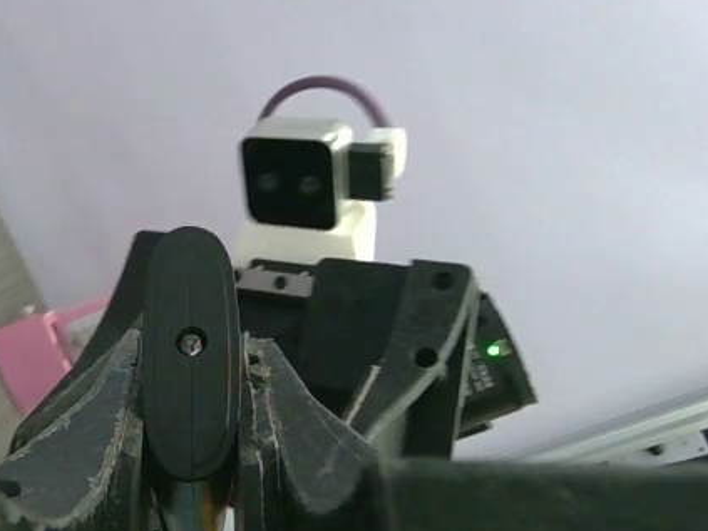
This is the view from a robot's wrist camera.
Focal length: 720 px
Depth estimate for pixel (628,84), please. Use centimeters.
The depth is 79.6 cm.
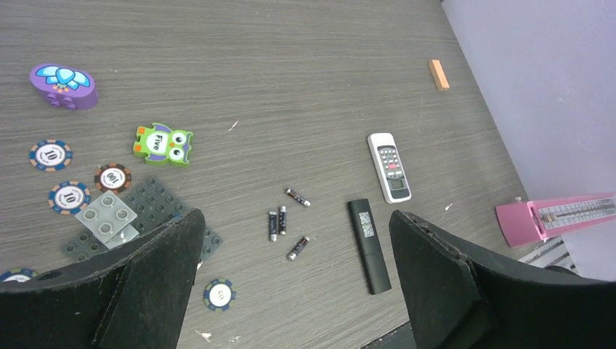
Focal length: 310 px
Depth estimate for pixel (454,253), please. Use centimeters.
The depth is 8.8 cm.
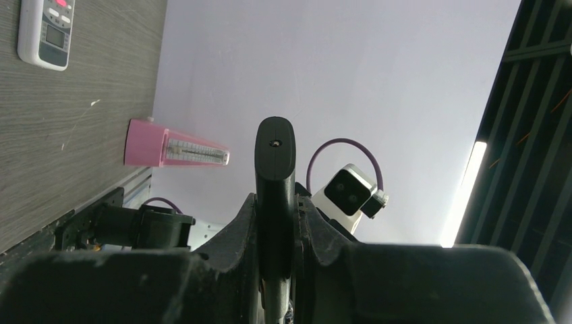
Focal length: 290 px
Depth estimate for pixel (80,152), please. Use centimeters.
The depth is 40.2 cm.
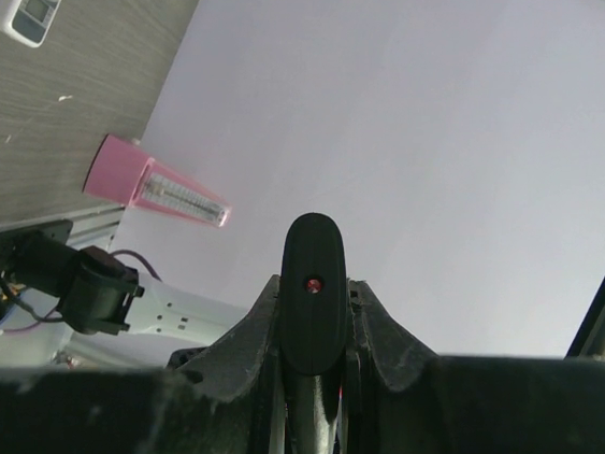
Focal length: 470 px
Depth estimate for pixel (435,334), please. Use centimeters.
The depth is 90.8 cm.
